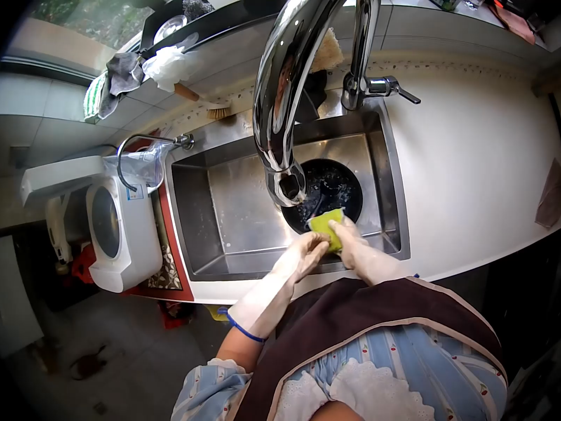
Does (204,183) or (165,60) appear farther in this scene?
(204,183)

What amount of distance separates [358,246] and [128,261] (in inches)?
23.00

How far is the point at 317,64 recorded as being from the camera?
34.8 centimetres

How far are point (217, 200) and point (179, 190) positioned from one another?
7.95 inches

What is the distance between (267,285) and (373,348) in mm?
245

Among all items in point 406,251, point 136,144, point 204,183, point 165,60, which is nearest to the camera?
point 165,60

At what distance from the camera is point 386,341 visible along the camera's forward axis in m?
0.217

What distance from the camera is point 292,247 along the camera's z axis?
43.5 centimetres

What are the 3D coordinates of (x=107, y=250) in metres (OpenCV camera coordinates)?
(-0.630, 0.145, 0.584)

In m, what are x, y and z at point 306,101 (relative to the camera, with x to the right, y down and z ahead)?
(0.059, -0.259, 0.464)

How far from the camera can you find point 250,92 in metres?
0.509

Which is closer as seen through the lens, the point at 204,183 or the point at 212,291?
the point at 212,291

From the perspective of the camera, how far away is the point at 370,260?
1.303 feet

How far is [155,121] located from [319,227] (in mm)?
583

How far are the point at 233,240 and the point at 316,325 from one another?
58.3cm

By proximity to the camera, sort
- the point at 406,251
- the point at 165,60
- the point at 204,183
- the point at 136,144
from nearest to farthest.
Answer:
the point at 165,60, the point at 406,251, the point at 136,144, the point at 204,183

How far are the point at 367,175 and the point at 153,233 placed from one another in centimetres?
70.5

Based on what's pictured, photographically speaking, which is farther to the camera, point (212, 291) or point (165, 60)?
point (212, 291)

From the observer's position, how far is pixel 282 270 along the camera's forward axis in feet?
1.371

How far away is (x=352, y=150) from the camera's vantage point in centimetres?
68.0

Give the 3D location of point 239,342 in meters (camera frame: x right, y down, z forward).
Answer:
(-0.084, 0.254, 0.359)

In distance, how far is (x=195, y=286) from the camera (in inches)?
25.16

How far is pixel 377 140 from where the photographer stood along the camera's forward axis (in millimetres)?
619
